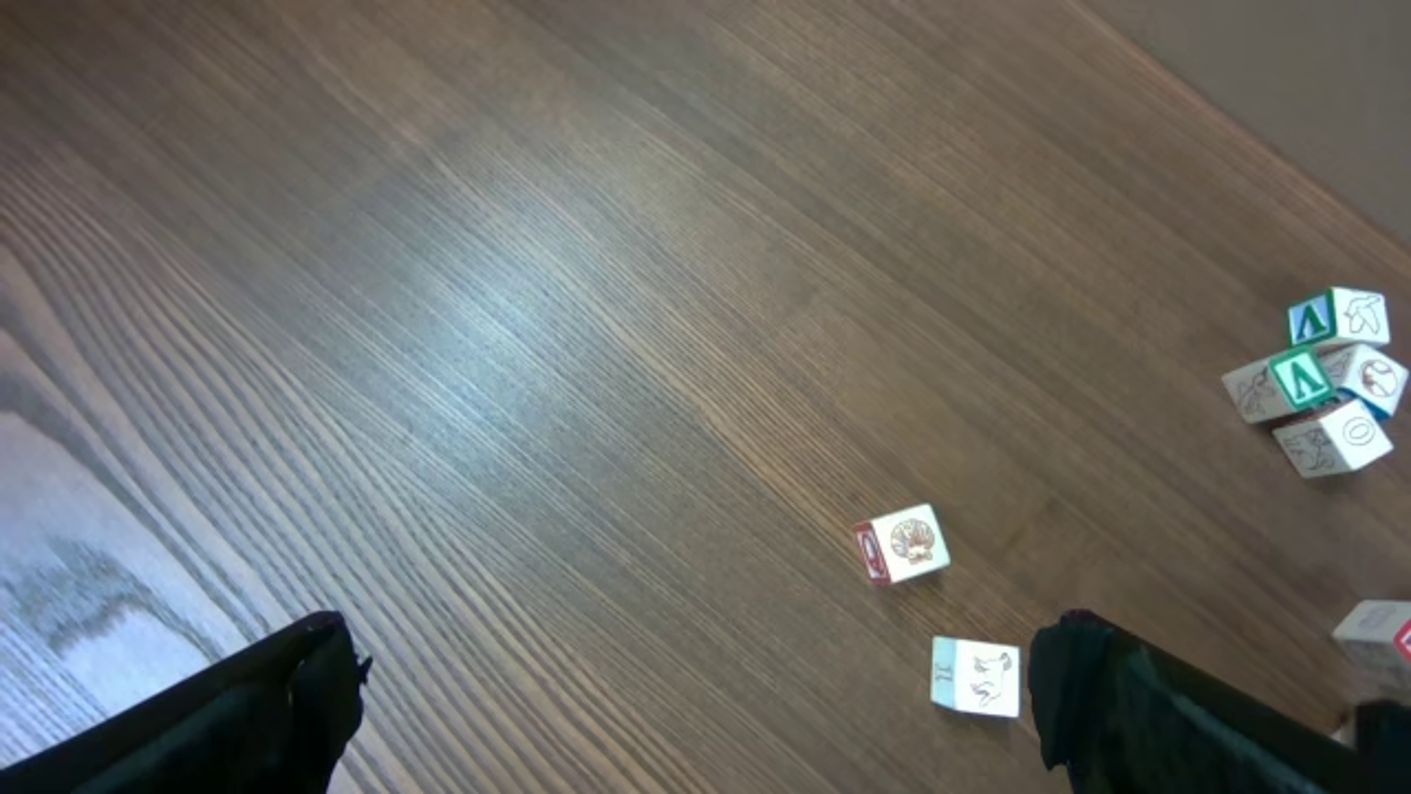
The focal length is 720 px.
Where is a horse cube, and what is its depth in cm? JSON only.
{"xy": [977, 673], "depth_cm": 31.7}
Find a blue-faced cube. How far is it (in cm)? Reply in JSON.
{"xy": [1339, 318], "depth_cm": 38.6}
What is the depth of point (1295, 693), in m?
0.359
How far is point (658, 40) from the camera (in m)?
0.425
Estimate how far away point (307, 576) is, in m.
0.328
